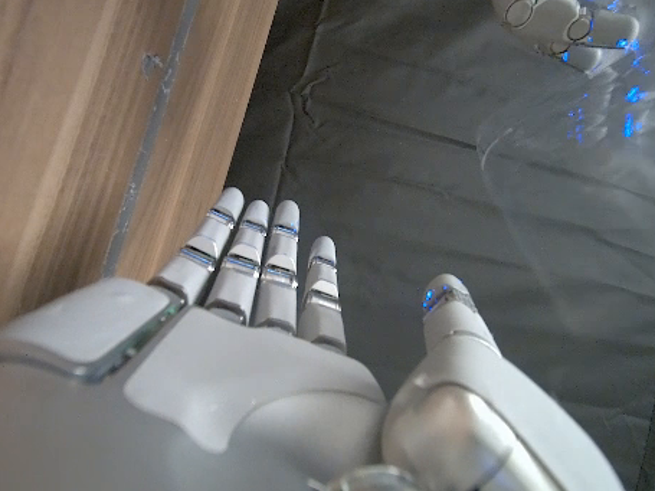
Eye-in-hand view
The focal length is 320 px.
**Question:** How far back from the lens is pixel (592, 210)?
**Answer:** Roughly 620 mm.

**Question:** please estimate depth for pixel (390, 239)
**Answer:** Roughly 556 mm.

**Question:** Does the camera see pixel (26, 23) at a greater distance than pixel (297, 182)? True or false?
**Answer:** False.

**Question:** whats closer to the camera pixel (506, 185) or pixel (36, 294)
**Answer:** Pixel (36, 294).

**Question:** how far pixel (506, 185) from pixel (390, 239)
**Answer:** Roughly 228 mm.

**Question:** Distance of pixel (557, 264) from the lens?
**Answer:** Roughly 602 mm.

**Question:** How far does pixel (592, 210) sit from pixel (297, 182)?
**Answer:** Roughly 534 mm.

